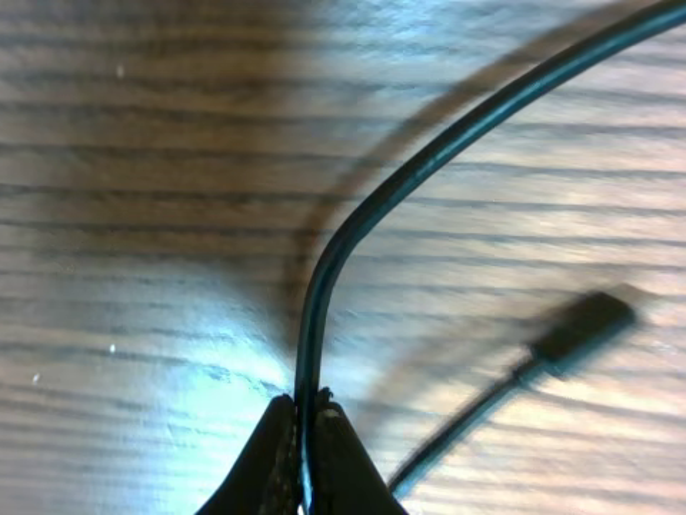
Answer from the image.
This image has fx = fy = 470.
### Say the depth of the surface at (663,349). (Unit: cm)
Along the camera's viewing axis, the surface at (663,349) is 12.4 centimeters out.

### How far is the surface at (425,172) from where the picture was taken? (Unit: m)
Seen from the camera, the surface at (425,172) lies at a depth of 0.092 meters.

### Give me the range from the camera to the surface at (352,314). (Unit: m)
The surface at (352,314) sits 0.106 meters from the camera.

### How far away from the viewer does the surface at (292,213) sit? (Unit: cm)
The distance between the lens and the surface at (292,213) is 9.4 centimeters.

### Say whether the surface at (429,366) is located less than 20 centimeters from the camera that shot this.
yep

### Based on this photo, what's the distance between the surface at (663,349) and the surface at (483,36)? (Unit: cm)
Going straight from the surface at (663,349) to the surface at (483,36) covers 9.4 centimeters.

